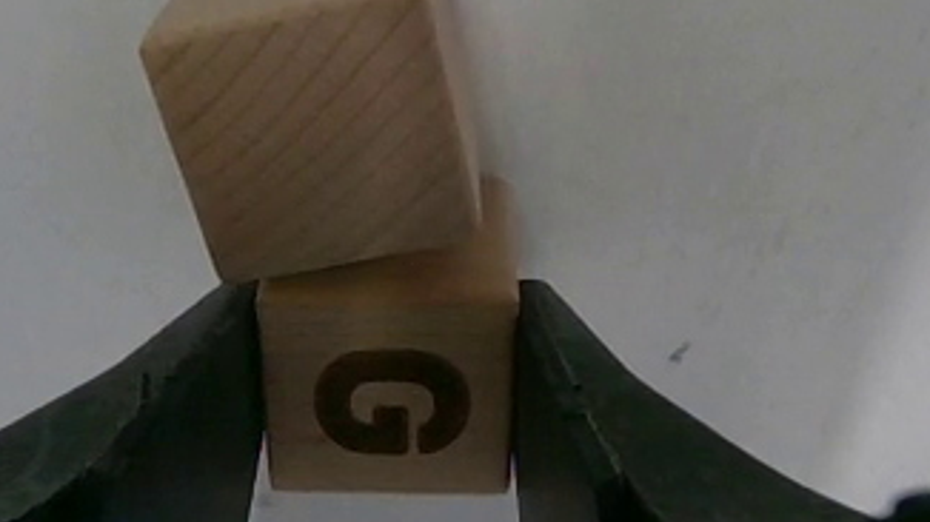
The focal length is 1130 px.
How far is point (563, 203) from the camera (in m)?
0.153
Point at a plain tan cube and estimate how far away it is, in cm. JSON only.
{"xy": [303, 61], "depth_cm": 11.2}
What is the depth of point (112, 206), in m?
0.154
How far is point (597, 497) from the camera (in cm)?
7.7
